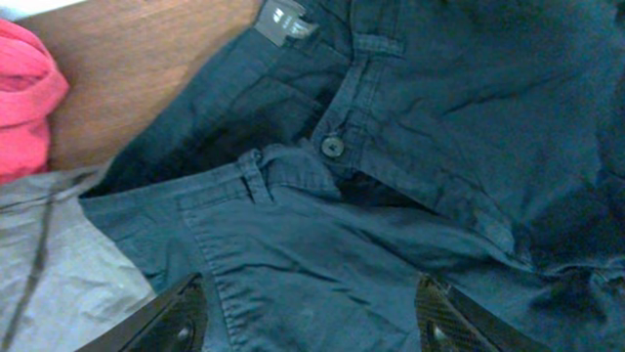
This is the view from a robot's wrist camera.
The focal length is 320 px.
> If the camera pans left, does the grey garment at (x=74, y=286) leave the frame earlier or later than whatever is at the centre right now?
later
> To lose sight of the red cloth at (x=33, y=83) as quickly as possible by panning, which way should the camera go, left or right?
right
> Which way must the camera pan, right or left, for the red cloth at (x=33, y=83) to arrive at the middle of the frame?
left
